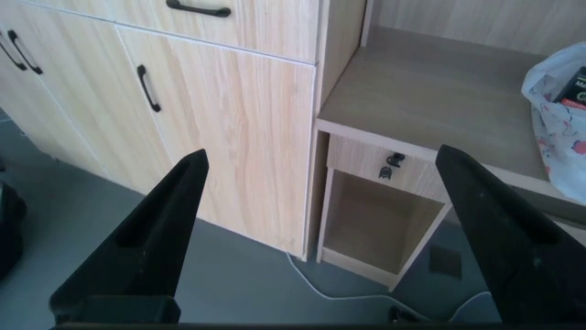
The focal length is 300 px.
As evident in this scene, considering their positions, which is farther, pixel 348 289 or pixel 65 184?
pixel 65 184

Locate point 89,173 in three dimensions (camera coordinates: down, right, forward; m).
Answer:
(0.015, -1.038, 1.501)

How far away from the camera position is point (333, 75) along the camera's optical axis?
60.7 centimetres

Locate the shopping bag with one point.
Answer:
(559, 101)

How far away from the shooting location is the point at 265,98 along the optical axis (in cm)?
60.4

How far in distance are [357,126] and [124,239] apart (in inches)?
20.66

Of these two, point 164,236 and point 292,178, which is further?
point 292,178

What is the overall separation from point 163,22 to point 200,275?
909 mm

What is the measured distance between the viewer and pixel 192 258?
1181 mm

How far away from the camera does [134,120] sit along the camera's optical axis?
898 mm

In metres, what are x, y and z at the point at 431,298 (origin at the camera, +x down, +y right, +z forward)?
(0.457, 0.500, 1.055)

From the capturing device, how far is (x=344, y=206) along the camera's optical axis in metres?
1.151

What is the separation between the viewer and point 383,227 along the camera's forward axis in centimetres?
109.6

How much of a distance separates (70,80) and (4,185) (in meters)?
0.690

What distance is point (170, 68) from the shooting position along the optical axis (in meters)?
0.656

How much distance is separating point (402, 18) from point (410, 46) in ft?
0.330

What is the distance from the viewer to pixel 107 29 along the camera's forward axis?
0.652m

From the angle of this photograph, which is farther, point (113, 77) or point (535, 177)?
point (113, 77)
